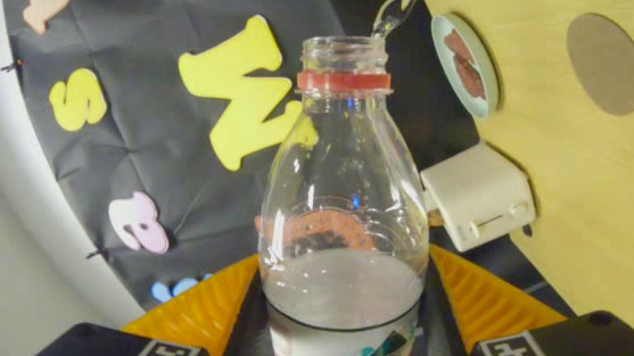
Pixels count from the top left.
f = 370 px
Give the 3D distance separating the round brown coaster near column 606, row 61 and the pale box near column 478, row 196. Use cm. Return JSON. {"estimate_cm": 35.9}
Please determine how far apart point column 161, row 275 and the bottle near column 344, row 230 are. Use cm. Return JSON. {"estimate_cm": 131.6}
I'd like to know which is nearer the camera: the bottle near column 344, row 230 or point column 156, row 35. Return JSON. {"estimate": "bottle near column 344, row 230"}
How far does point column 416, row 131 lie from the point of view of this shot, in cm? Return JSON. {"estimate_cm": 80.6}
